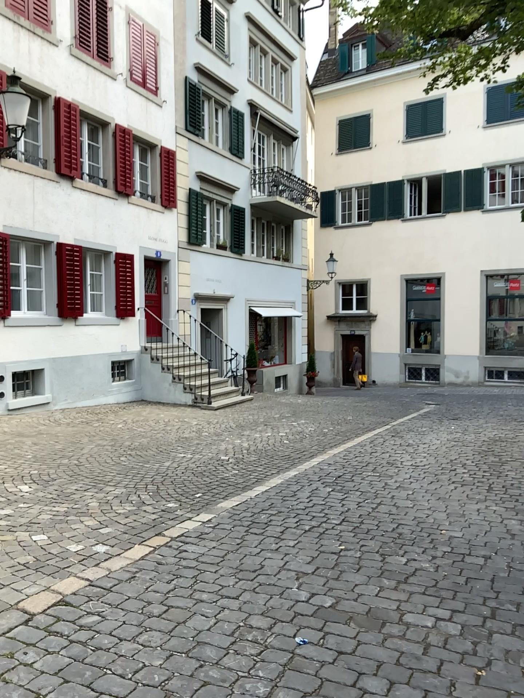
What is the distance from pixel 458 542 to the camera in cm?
394

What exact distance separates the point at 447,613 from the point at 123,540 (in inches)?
83.9

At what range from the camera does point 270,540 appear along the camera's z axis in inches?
157

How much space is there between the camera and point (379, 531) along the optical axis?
4148 mm

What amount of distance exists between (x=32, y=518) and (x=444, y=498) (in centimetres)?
330

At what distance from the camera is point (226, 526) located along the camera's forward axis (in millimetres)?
4262

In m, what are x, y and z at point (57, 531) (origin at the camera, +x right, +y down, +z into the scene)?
(-1.43, 1.28, 4.03)

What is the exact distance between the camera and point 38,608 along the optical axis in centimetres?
295

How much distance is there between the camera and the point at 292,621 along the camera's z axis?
2.84 meters

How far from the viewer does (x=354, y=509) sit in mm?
4656

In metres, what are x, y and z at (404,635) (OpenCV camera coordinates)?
(0.66, 1.35, 2.72)

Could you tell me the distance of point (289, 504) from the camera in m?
4.80

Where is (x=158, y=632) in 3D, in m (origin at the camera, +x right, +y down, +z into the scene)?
(-0.49, 1.35, 2.74)

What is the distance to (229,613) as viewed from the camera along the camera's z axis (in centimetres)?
292
